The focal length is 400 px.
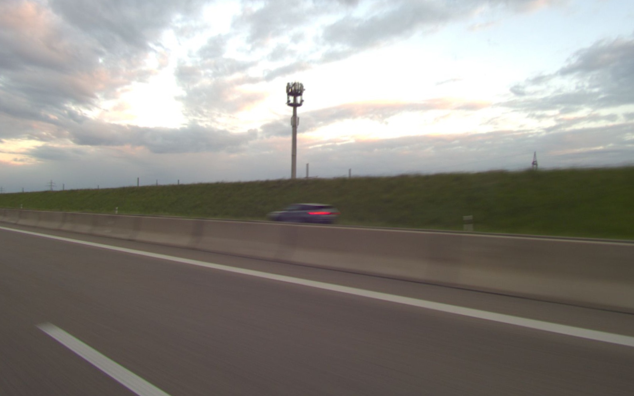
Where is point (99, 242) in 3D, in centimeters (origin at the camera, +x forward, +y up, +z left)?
(1327, -147, 741)

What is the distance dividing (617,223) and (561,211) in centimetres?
280

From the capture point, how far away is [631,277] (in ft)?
16.8

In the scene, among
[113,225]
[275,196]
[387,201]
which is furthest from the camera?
[275,196]

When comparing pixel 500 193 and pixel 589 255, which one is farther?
pixel 500 193

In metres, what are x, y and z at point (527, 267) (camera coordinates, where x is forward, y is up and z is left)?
(5.84, -0.96, -2.98)

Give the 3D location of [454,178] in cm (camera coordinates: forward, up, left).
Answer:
(3289, 151, -1110)

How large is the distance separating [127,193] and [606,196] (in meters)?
66.9

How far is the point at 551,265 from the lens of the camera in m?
5.66

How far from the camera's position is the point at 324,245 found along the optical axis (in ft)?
26.6

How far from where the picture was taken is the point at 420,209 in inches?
1205

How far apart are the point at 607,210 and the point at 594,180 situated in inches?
129

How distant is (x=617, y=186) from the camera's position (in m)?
25.2

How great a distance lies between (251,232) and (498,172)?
2712 cm

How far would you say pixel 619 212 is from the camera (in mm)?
23258

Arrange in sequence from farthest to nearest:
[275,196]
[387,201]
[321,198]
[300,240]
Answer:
[275,196]
[321,198]
[387,201]
[300,240]

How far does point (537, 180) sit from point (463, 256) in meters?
25.7

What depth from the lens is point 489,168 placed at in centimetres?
3208

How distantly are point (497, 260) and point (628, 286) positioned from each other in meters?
1.50

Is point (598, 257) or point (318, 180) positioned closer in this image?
point (598, 257)

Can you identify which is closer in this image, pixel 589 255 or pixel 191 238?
pixel 589 255

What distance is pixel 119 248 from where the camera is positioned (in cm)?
1141

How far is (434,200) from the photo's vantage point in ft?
101
